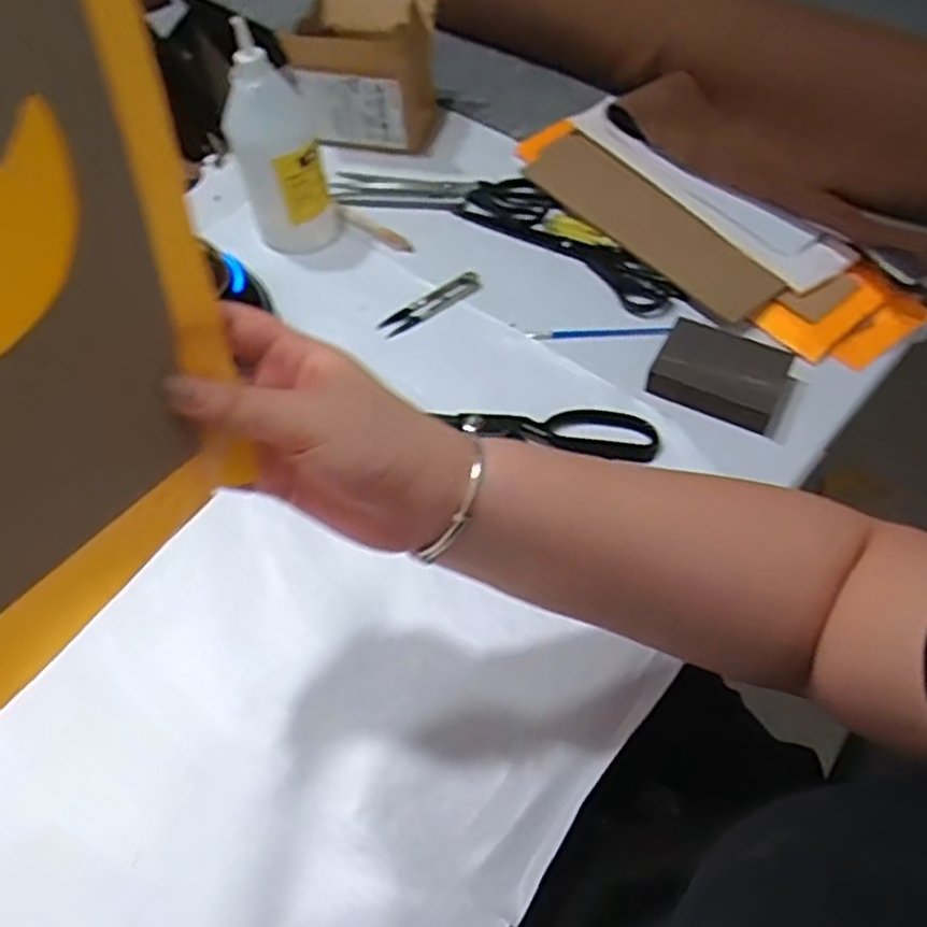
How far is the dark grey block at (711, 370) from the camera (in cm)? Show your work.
Opposite edges: (659, 350), (790, 399)
Actual size ≈ 11.0 cm
Size in pixels = √((790 - 659)² + (399 - 350)²) = 140 px
Focal length ≈ 770 px
Depth = focal length × actual size / size in pixels = 770 × 11.0 / 140 = 60.5 cm
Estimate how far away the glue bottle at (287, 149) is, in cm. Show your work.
Opposite edges: (230, 19), (314, 252)
Actual size ≈ 22.1 cm
Size in pixels = √((314 - 230)² + (252 - 19)²) = 248 px
Depth = focal length × actual size / size in pixels = 770 × 22.1 / 248 = 68.6 cm
